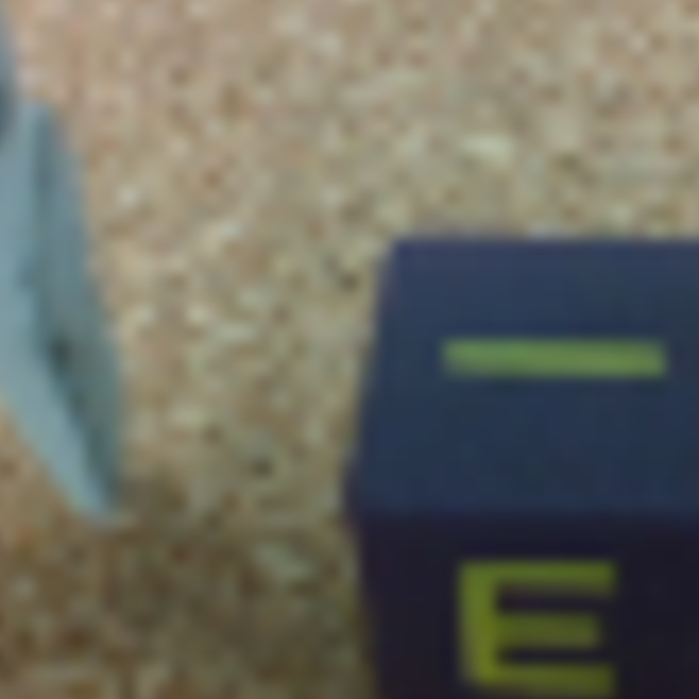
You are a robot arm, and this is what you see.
distance from camera to the point at <42, 502>? I need it in millimetres. Answer: Depth: 205 millimetres.
How far is the point at <349, 264> from me, looking through this camera? I need it in millimetres. Answer: The depth is 227 millimetres.
Depth estimate for the point at <315, 656>, please. I need it in millimetres. Answer: Its depth is about 188 millimetres.
Tell me how far into the scene the point at <179, 298> sits, measured from the camera. I need it in millimetres. Answer: Roughly 224 millimetres.
What's the camera depth reading for the point at <639, 485>? I need it in millimetres. Answer: Looks like 165 millimetres.
Is it the point at <468, 366> or the point at <366, 230> that's farther from the camera? Answer: I'd go with the point at <366, 230>.
distance from the point at <639, 485> to the point at <42, 502>? I need it in millimetres. Answer: About 73 millimetres, straight-line.
